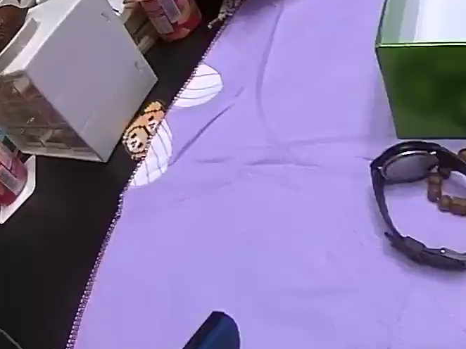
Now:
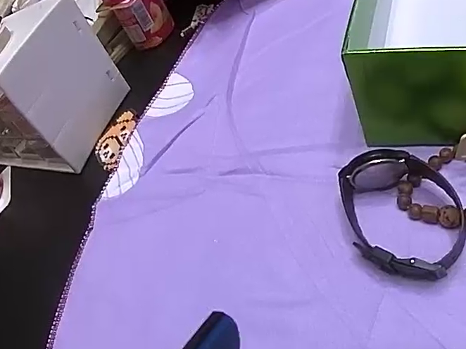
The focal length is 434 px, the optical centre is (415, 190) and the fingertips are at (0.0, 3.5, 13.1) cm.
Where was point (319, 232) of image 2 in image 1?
[350, 222]
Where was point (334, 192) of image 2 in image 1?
[365, 183]
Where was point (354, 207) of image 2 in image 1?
[385, 198]
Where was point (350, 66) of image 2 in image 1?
[384, 59]
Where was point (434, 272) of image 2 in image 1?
[463, 262]
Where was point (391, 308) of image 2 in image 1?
[420, 298]
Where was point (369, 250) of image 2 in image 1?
[400, 240]
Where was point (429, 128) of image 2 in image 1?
[457, 121]
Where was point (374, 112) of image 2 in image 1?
[405, 104]
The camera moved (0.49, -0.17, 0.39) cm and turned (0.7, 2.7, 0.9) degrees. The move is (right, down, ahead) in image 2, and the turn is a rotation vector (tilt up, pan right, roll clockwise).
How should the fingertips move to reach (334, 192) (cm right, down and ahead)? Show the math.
Match in image 1: (365, 183)
Lens distortion: small
With the camera's turn undone = (365, 183) rotated by (-0.7, -2.7, -0.9) degrees = (344, 189)
Disparity in x = 344 - 334 = 10 px
Pixels from centre = 344 - 415 = -71 px
Depth = (focal length * move right - pixels from centre * move ahead) / disparity = (434 * 0.49 - (-71) * 0.39) / 10 = (212.66 - (-27.69)) / 10 = 240.35 / 10 = 24.0 cm
Right of the camera = (x - centre x) * depth / focal length = (334 - 415) * 24.0 / 434 = -4.5 cm
Down from the camera = (y - centre y) * depth / focal length = (192 - 190) * 24.0 / 434 = 0.1 cm
From the fingertips = (right, down, depth) - fingertips = (-4.5, 0.1, 24.0) - (0.0, 3.5, 13.1) = (-4.5, -3.4, 10.9) cm
Between the fingers? no
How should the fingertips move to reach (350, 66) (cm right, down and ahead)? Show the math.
Match in image 1: (384, 59)
Lens distortion: too large to triangulate
Depth ~ 20.7 cm
Right of the camera ~ -3.2 cm
Down from the camera ~ -6.2 cm
From the fingertips = (right, down, depth) - fingertips = (-3.2, -6.2, 20.7) - (0.0, 3.5, 13.1) = (-3.2, -9.7, 7.6) cm
Between the fingers? no
